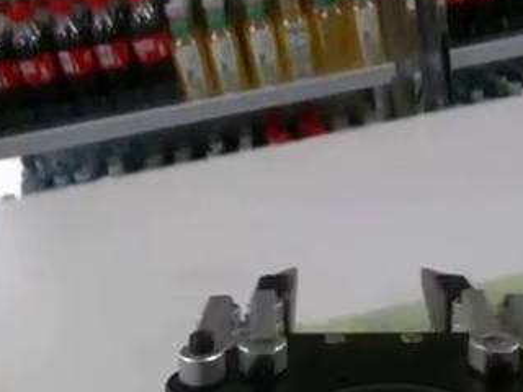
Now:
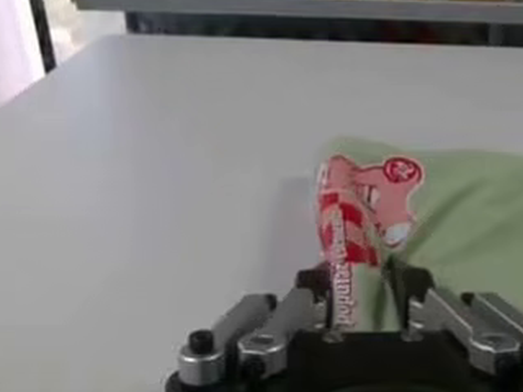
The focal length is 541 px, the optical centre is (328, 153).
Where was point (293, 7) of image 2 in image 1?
[172, 117]
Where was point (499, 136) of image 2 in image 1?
[293, 238]
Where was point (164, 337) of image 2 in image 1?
out of view
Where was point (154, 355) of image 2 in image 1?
out of view
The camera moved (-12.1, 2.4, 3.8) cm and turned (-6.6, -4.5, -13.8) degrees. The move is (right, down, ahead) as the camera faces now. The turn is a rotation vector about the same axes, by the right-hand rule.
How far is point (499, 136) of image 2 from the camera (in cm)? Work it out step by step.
Same point in image 1: (293, 238)
Lens distortion: small
Without the rotation = (293, 238) rotated by (6.6, 4.5, 13.8) degrees = (324, 170)
Disparity in x = 324 - 499 = -175 px
Pixels from centre = 324 - 328 = -4 px
Depth = (focal length * move right - pixels from centre * move ahead) / disparity = (541 * (-12.1) - (-4) * 3.8) / (-175) = (-6546.1 - (-15.2)) / (-175) = -6530.9 / (-175) = 37.3 cm
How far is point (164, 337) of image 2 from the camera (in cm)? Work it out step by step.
Same point in image 1: out of view, so can't triangulate
Depth: about 21.1 cm
